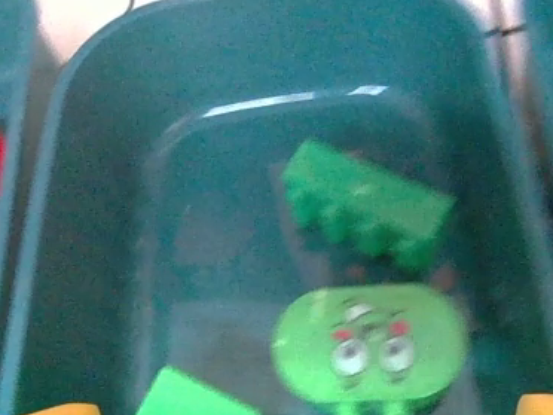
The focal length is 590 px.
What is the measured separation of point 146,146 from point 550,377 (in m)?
0.194

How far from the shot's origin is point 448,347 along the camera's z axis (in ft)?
0.619

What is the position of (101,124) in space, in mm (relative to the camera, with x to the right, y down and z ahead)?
(-72, -34, 246)

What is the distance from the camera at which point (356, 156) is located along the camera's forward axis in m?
0.261

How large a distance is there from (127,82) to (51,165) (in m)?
0.059

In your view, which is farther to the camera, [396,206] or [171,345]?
[171,345]

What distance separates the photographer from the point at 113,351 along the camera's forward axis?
0.756ft

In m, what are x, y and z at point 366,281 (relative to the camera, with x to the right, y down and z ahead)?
(0.036, 0.030, 0.235)

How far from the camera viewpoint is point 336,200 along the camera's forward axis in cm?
22.2

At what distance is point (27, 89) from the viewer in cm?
23.0

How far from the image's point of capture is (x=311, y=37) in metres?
0.253

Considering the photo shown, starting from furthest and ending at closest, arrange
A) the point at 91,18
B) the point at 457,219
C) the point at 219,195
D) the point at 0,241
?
the point at 91,18, the point at 219,195, the point at 457,219, the point at 0,241

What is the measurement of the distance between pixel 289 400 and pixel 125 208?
0.353 ft

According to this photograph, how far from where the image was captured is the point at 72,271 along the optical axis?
21.4 centimetres

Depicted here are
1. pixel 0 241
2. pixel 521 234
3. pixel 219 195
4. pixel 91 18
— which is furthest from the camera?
pixel 91 18

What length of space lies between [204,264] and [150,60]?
9.0 cm

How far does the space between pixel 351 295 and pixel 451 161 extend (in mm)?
82

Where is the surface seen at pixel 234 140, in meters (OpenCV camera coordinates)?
(-0.020, -0.031, 0.277)

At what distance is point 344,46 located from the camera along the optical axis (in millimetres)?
255

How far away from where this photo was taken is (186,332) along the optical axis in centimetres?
23.9

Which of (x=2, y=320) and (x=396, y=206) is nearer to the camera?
(x=2, y=320)

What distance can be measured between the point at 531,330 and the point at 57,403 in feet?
0.500

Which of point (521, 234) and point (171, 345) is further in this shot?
point (171, 345)
